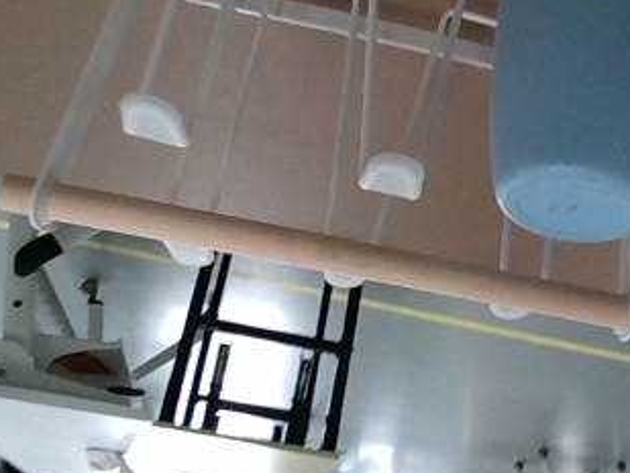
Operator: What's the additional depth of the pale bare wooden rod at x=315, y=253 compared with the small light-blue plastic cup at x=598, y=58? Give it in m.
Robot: 0.051 metres
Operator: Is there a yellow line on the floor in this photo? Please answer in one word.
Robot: Yes
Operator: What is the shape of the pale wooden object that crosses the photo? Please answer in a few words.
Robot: A long, straight rod
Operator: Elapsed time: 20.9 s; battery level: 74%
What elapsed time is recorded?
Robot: The recorded elapsed time is 20.9 s.
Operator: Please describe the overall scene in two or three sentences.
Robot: The photo shows a pale wooden rod crossing the view among thin white rods or wires, some with white tips, in front of a brownish surface. A light-blue, rounded object is partly visible at the upper right. Beyond the rod are a black frame, some light-coloured equipment and a shiny grey floor with a yellow line.
